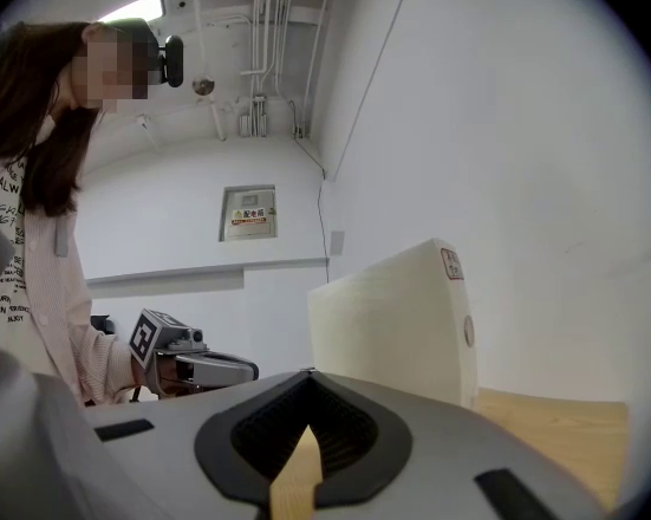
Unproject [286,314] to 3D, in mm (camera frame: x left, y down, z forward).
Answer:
(263, 374, 1156)

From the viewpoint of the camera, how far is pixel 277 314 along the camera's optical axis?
3.739ft

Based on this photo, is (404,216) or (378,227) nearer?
(404,216)

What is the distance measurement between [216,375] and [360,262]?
997 mm

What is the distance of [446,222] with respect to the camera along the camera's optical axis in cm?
52.5

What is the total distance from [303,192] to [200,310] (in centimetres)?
125.8

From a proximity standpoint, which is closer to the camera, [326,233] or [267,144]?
[326,233]

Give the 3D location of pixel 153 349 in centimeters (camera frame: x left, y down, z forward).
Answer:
(22.7, 11.5, 15.6)

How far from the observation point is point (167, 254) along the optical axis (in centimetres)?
105.4

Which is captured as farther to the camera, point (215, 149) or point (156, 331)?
point (215, 149)

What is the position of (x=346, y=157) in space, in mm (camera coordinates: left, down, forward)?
(-158, -721, 1185)

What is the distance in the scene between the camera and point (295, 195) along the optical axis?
4.868 ft

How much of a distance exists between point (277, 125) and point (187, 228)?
1412mm

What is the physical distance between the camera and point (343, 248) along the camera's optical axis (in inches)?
52.01

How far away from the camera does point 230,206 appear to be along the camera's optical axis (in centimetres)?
132.4

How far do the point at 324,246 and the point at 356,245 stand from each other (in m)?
0.31

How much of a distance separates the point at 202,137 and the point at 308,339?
228.5 centimetres

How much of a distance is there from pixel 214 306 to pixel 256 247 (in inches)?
20.70

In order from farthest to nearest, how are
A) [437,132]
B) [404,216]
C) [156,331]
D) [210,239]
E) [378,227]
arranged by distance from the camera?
[210,239]
[378,227]
[404,216]
[437,132]
[156,331]

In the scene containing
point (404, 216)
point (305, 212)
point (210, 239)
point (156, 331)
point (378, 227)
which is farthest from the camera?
point (305, 212)

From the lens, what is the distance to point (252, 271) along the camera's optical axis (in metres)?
1.20

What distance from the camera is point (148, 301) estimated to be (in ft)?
3.16

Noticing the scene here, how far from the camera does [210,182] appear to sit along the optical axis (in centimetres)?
134.9
